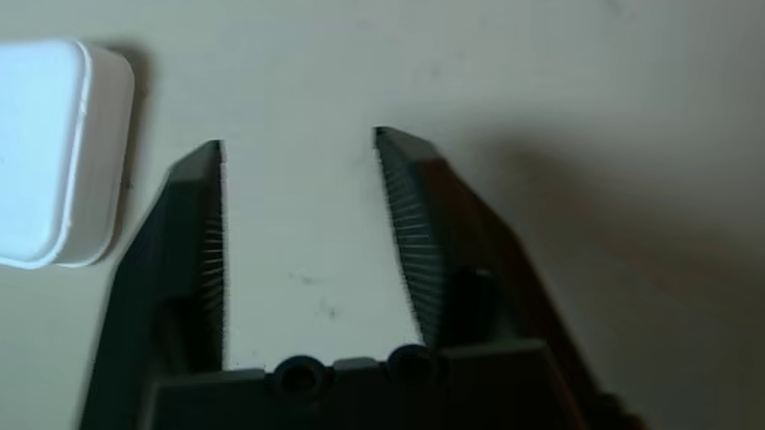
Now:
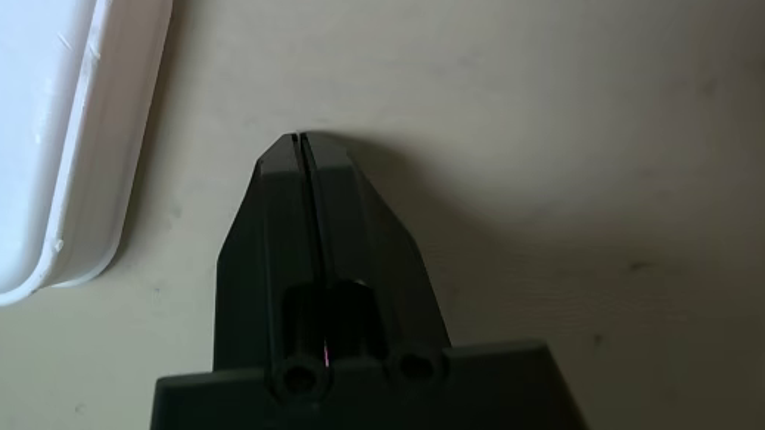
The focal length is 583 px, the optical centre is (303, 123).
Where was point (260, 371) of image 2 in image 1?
on the gripper
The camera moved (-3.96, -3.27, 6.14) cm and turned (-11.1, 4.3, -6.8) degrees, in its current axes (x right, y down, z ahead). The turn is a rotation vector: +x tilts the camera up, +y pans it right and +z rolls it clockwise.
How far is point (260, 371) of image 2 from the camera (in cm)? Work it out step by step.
Same point in image 1: it moves with the camera, so can't triangulate
Depth by eye ~ 7.3 cm
